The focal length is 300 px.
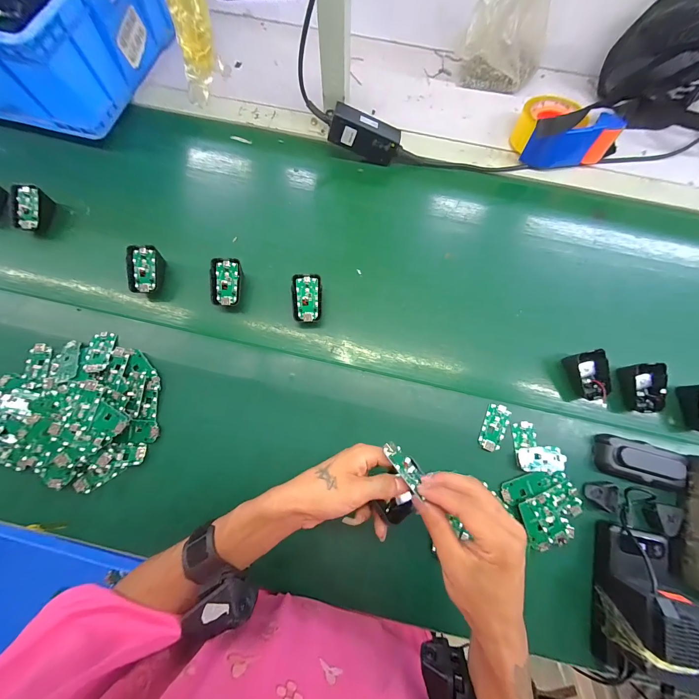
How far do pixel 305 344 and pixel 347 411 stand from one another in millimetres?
116

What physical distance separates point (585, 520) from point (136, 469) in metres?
0.60

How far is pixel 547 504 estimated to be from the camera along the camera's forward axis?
38.7cm

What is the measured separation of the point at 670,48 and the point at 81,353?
1101 millimetres

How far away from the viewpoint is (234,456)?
1.344 feet

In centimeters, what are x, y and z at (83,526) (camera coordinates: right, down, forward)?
(-35.0, 23.2, 39.1)

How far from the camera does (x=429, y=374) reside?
44.1cm

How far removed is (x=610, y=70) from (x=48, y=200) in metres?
1.01

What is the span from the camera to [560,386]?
0.45 metres

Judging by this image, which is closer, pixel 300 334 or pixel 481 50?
pixel 300 334

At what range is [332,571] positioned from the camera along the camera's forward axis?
1.235 ft

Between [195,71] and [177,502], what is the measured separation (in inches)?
17.38

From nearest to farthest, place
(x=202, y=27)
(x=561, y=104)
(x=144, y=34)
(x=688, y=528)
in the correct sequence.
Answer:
1. (x=202, y=27)
2. (x=688, y=528)
3. (x=561, y=104)
4. (x=144, y=34)

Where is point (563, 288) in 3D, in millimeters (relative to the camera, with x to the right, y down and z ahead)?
(369, -105, 513)

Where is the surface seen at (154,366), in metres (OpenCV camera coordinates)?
(-0.276, 0.025, 0.420)

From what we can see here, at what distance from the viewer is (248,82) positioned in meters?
0.62

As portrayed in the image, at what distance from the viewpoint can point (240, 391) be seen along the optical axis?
41.5cm

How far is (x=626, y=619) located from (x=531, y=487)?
0.15 meters

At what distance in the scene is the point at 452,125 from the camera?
56.1 centimetres

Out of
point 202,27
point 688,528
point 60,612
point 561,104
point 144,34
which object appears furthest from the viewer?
point 144,34

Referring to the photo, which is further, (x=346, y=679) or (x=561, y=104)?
(x=561, y=104)

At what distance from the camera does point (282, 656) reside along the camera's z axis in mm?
251

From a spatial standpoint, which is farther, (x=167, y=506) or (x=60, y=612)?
(x=167, y=506)
